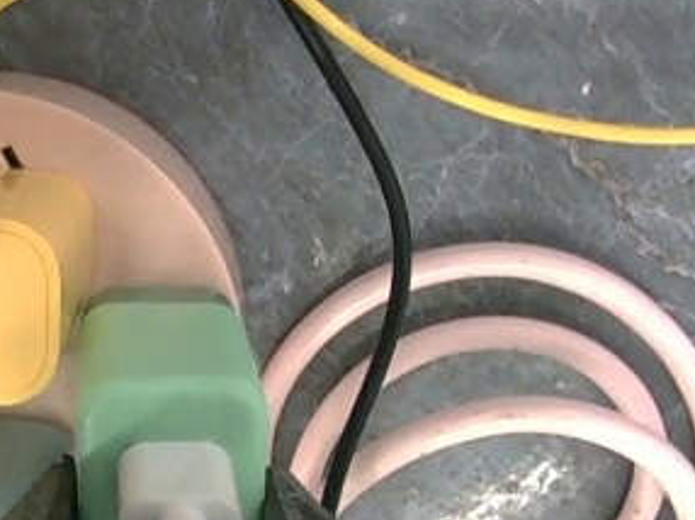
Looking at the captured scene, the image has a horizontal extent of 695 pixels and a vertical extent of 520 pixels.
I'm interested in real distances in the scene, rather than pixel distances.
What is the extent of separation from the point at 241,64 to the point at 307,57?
0.042 feet

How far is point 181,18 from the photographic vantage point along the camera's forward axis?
0.187 metres

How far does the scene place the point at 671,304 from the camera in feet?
0.713

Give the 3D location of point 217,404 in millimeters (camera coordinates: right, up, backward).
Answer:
(-17, -19, -125)

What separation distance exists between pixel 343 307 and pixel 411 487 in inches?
1.96

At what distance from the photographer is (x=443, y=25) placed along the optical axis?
0.639ft

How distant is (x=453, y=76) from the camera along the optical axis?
0.198 metres

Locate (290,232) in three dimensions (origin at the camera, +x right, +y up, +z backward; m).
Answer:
(-0.012, 0.006, -0.201)

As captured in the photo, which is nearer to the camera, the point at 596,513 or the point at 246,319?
the point at 246,319

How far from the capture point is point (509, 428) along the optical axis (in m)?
0.189

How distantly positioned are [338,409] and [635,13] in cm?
9.7

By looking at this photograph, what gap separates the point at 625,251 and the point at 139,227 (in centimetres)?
10.5

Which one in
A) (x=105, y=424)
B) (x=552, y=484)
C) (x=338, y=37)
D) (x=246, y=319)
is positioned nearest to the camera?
(x=105, y=424)

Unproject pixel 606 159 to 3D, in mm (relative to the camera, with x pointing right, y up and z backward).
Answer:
(51, 20, -206)

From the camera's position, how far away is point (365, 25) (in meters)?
0.193

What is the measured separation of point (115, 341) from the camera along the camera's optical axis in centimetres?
13.5

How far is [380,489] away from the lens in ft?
0.721

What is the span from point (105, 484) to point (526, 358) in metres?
0.116

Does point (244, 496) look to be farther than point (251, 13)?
No

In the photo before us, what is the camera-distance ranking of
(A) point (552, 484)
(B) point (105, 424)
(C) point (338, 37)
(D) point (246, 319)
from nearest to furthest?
(B) point (105, 424)
(C) point (338, 37)
(D) point (246, 319)
(A) point (552, 484)

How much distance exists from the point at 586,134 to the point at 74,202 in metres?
0.096

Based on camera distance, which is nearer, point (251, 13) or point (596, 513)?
point (251, 13)

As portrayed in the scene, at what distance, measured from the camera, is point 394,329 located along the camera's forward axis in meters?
0.189
